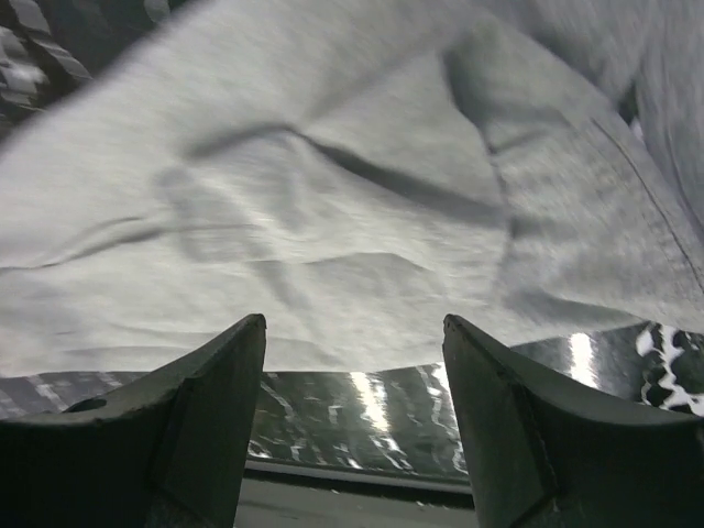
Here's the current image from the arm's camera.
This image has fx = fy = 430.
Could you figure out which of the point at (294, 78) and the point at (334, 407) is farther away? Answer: The point at (334, 407).
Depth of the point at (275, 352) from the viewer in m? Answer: Approximately 0.306 meters.
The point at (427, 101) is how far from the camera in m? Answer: Approximately 0.173 meters.
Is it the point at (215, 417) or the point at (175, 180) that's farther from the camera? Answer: The point at (175, 180).
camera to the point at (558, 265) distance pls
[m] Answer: Approximately 0.195 meters.
